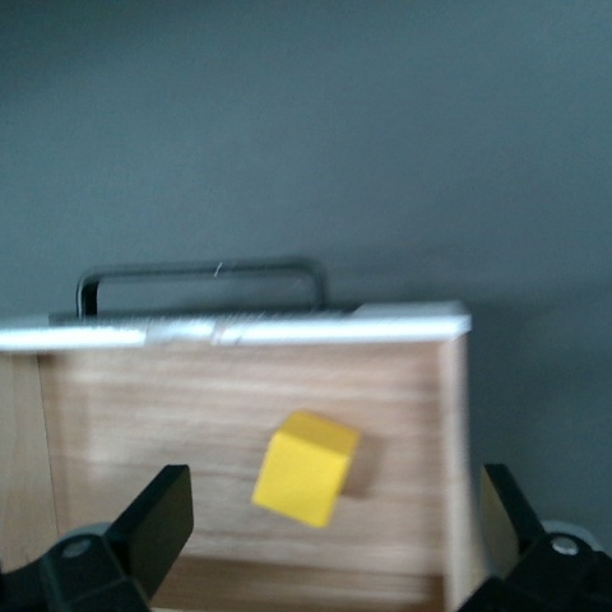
What's the depth to the block at (306, 466)? Roughly is fine. roughly 30 cm
Find the true width of the block at (306, 466). Roughly is fine. roughly 5 cm
depth from camera for the box at (84, 404)
Roughly is fine. roughly 35 cm
